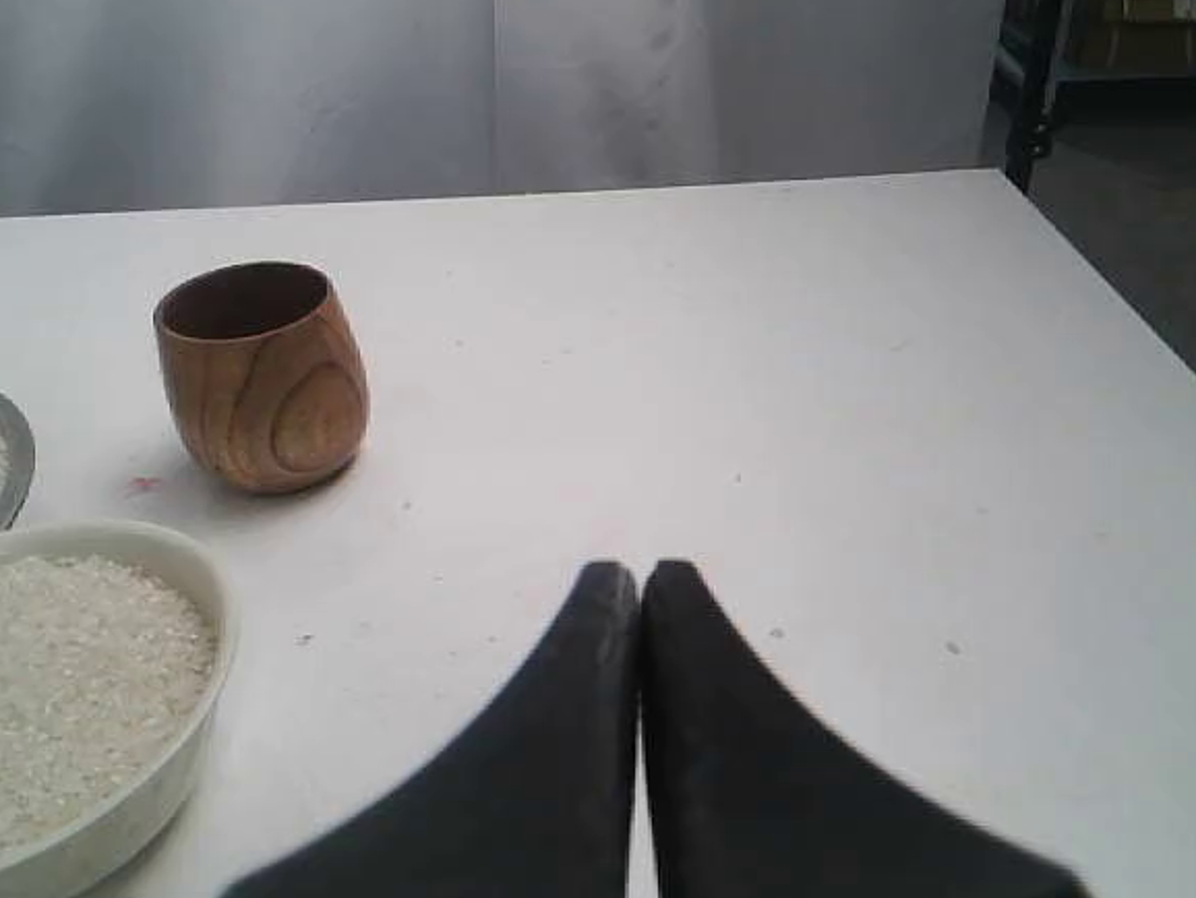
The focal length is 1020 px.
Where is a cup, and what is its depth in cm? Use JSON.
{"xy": [263, 377], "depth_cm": 37.8}
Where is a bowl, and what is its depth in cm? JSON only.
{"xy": [160, 774], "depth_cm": 25.5}
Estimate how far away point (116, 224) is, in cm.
65.3
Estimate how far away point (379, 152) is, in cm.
83.0
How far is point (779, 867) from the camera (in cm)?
5.9
